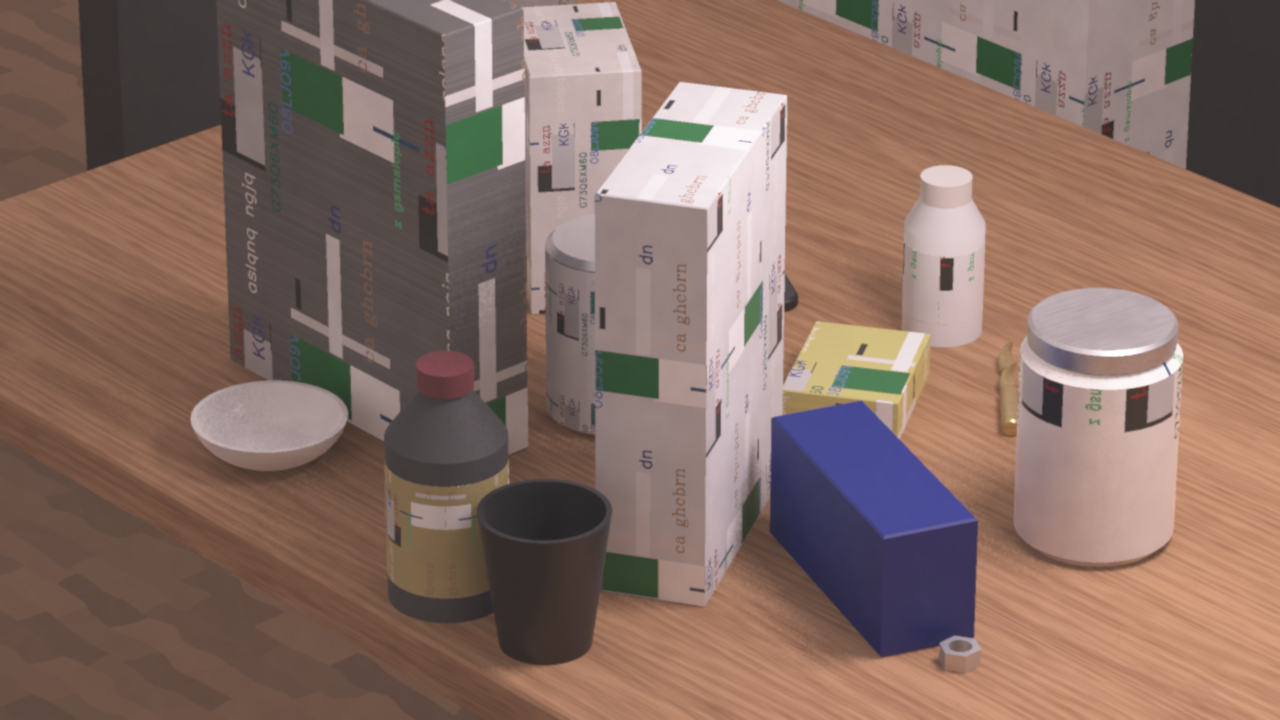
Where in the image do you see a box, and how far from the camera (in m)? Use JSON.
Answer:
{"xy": [689, 338], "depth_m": 2.637}

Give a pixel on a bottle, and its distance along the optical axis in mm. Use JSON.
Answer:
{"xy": [944, 260], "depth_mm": 2956}

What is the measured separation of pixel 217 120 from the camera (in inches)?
173.46

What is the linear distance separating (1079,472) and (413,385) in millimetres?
381

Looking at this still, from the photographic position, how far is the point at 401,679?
12.924ft

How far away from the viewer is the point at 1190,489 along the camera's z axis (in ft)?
9.27

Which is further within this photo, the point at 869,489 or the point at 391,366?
the point at 391,366

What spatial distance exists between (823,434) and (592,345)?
0.18 meters

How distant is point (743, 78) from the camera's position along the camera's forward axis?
131.17 inches

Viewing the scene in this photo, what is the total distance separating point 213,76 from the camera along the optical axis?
438.5 centimetres

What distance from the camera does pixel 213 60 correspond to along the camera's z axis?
4.38 meters

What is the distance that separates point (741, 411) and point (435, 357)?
0.572 feet

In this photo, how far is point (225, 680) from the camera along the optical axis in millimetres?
3938

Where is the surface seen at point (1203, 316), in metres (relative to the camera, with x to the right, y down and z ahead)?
(0.333, -0.026, 3.018)

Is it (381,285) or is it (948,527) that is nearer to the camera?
(948,527)

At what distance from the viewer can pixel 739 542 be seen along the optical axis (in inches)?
108.66

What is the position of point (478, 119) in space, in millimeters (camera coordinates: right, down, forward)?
(-87, -130, 2752)

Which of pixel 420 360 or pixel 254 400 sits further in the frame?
pixel 254 400

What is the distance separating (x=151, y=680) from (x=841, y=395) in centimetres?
120.0
